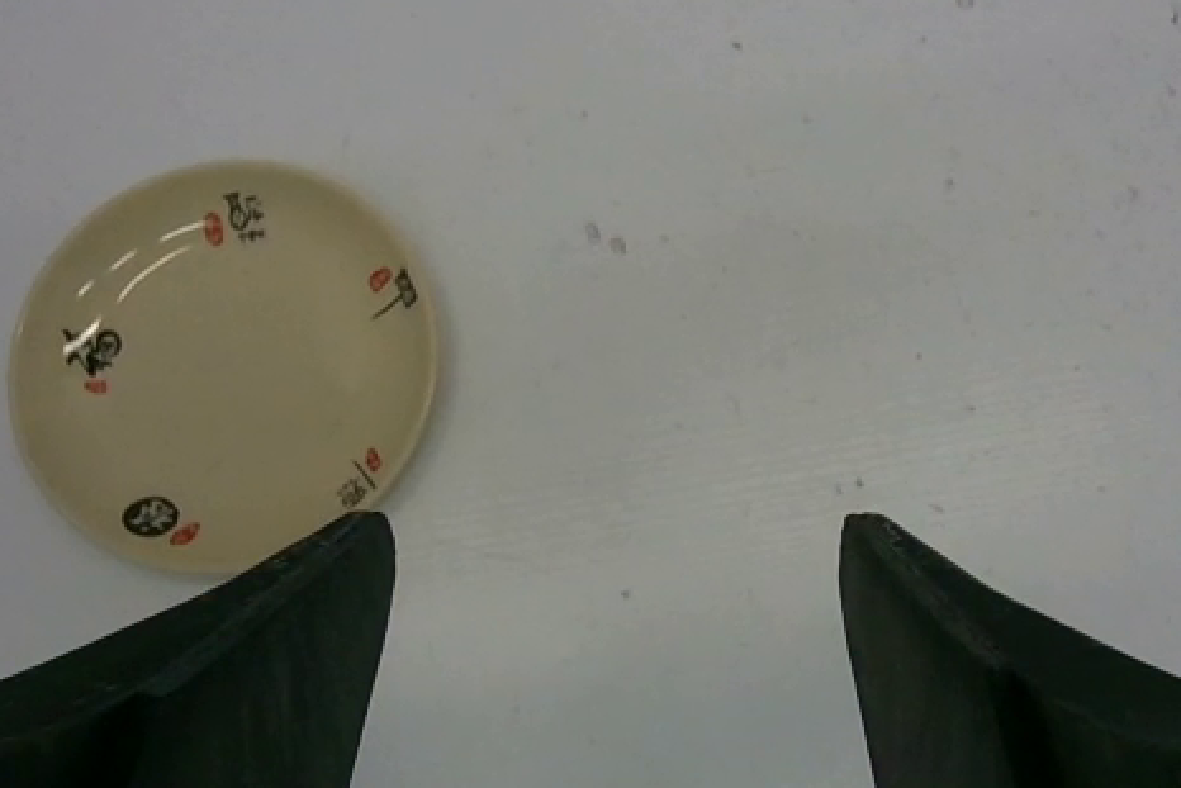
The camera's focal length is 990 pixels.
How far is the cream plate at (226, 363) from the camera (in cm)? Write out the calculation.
Physical size ≈ 15.2 cm
Edges: (23, 456), (422, 267)
Apparent size = sqrt((422 - 23)^2 + (456 - 267)^2) = 441 px
Distance from the camera = focal length * physical size / apparent size = 990 * 15.2 / 441 = 34.1 cm
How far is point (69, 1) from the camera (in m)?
0.389
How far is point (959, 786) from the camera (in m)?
0.094
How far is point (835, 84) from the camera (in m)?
0.394
